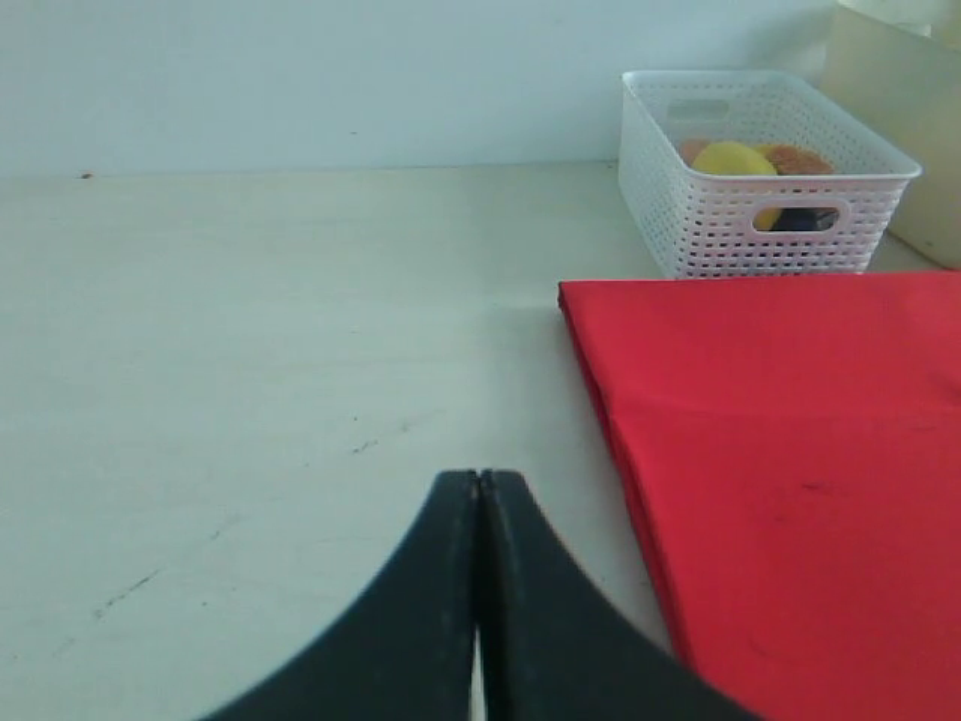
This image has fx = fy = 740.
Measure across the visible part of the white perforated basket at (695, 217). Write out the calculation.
True size ≈ 22.7 cm
Opposite edges: (619, 174), (918, 174)
Size in the image = 918 - 619 = 299 px
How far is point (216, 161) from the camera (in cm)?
64.9
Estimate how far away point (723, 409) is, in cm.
37.8
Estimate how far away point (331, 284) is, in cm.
50.9
